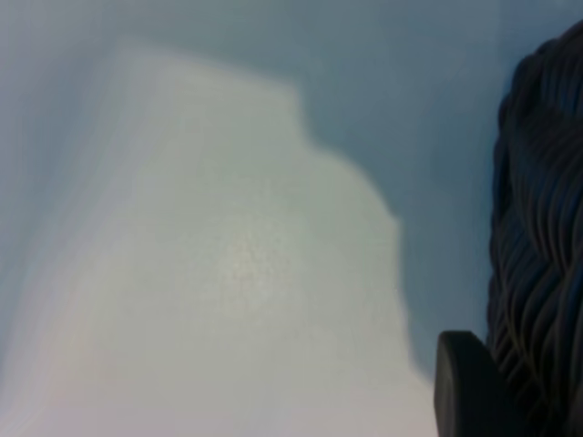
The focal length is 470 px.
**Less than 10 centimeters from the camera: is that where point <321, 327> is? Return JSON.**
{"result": false}

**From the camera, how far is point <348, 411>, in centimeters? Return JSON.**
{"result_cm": 19.3}

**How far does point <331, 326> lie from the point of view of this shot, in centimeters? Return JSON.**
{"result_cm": 18.2}

